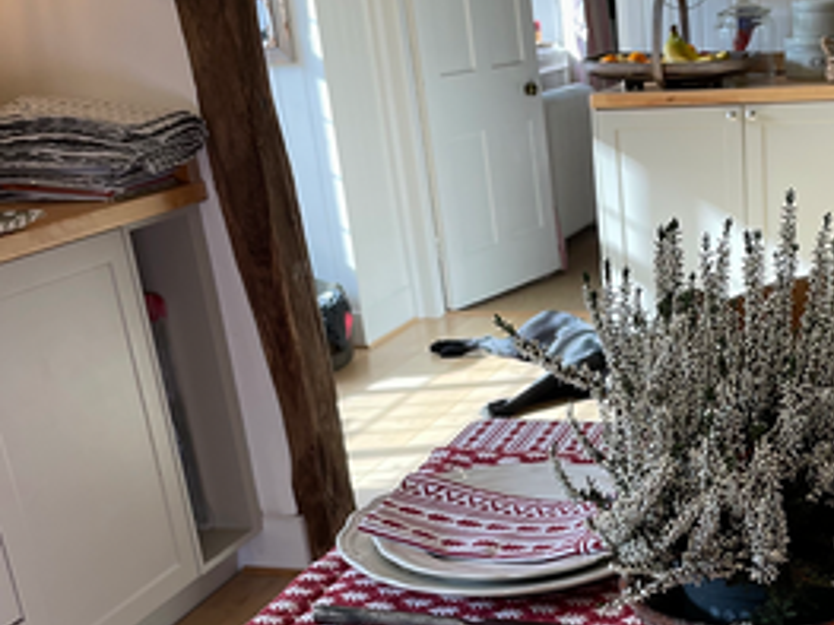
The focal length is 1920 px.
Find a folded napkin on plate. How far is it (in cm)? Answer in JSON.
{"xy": [480, 525], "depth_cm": 162.1}
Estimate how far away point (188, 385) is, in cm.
349.9
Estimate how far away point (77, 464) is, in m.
2.996
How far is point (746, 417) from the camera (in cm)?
119.1
